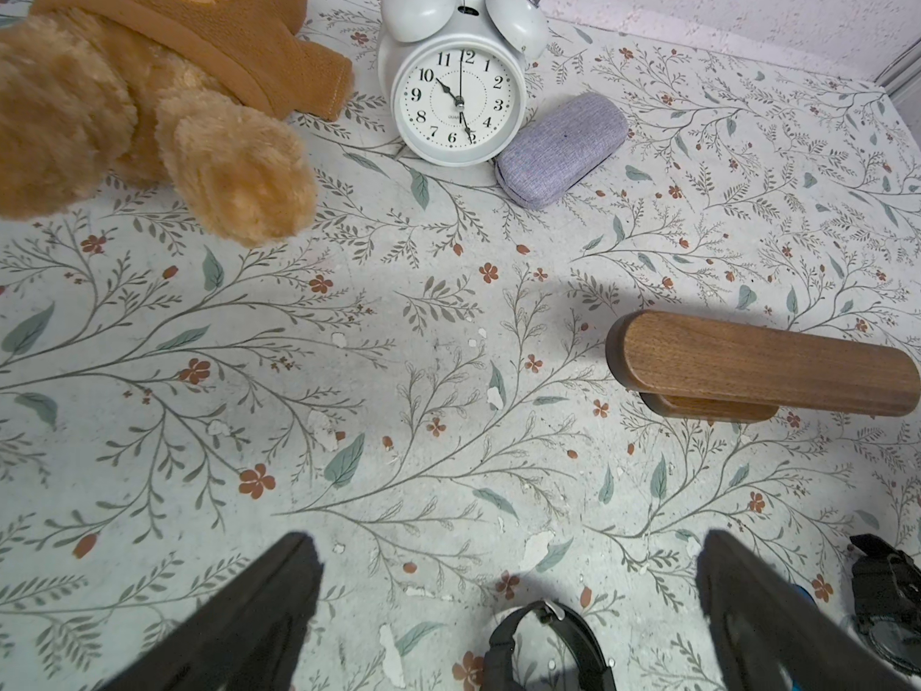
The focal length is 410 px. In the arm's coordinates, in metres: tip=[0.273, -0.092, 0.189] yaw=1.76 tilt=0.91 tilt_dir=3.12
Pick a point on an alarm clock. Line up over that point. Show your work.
Alarm clock: at (462, 33)
Going straight down, the gripper lands at: (439, 529)
Error right in the picture ≈ -0.018 m (as if seen from straight overhead; perspective puts the point's pixel right of the landing spot)
Error up in the picture ≈ 0.264 m
Picture right, in the arm's axes = (cos(yaw), sin(yaw)) = (cos(1.76), sin(1.76)) = (-0.188, 0.982)
Picture up, in the arm's axes = (-sin(yaw), cos(yaw)) = (-0.982, -0.188)
Move = error right × picture right + error up × picture up = -0.018 × (-0.188, 0.982) + 0.264 × (-0.982, -0.188) = (-0.256, -0.067) m
Goal = tip + move = (0.273, -0.092) + (-0.256, -0.067) = (0.017, -0.159) m
Distance to move = √((-0.256)² + (-0.067)²) = 0.265 m
Lined up already (within 0.02 m)? 0.265 ≥ 0.02, so no
